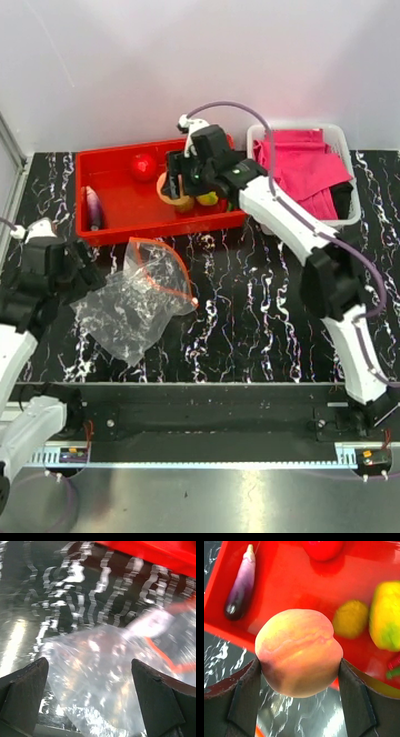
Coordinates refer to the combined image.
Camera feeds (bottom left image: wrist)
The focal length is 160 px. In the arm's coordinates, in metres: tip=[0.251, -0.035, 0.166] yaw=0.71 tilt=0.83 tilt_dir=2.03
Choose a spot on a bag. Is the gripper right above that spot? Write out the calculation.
Bag: pixel (100, 675)
Where the gripper would land: (69, 645)
Offset right in the picture ≈ 0.063 m
Offset up in the picture ≈ -0.063 m
Picture right, in the arm's axes = (cos(yaw), sin(yaw)) = (cos(0.71), sin(0.71)) = (0.758, 0.652)
Picture up, in the arm's axes = (-sin(yaw), cos(yaw)) = (-0.652, 0.758)
Move = offset right * picture right + offset up * picture up = 0.063 * (0.758, 0.652) + (-0.063) * (-0.652, 0.758) = (0.089, -0.007) m
New position = tip + move = (0.251, -0.035) + (0.089, -0.007) = (0.340, -0.042) m
Length of the move = sqrt(0.089^2 + (-0.007)^2) = 0.089 m
Lined up (within 0.02 m)? 0.089 >= 0.02, so no
